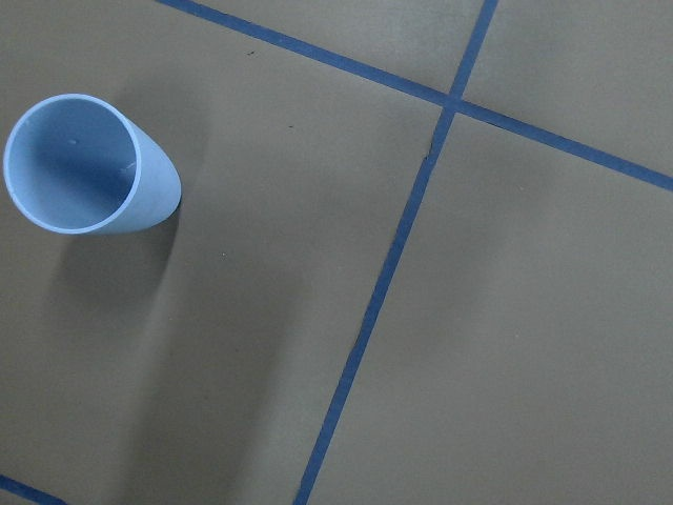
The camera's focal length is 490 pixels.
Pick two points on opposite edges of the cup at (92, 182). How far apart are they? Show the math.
Actual size ≈ 7.6 cm
Edges: (92, 97), (92, 234)
Size in the image = 234 − 97 = 137 px
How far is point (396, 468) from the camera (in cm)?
37.0
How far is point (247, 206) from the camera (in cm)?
37.5
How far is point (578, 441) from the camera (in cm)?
36.8
